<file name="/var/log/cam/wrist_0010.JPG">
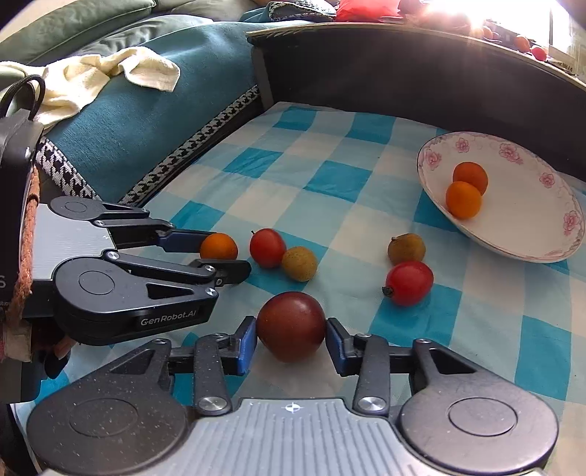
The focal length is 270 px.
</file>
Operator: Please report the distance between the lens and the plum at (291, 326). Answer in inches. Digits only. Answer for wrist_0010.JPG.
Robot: 4.9
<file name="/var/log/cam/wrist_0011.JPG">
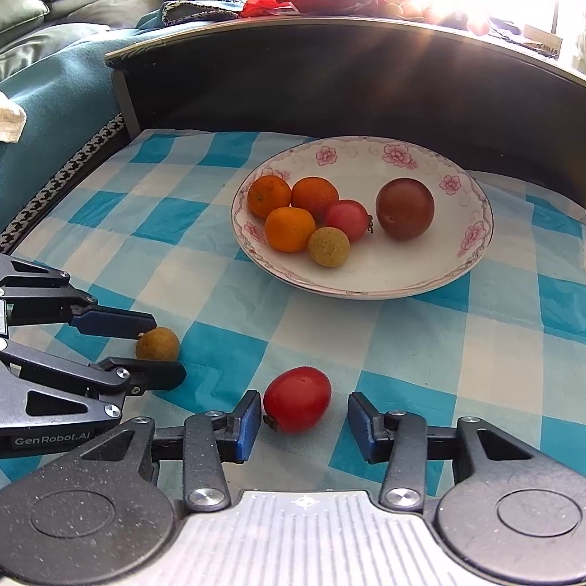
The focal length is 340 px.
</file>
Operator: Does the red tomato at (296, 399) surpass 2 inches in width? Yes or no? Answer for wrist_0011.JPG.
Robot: no
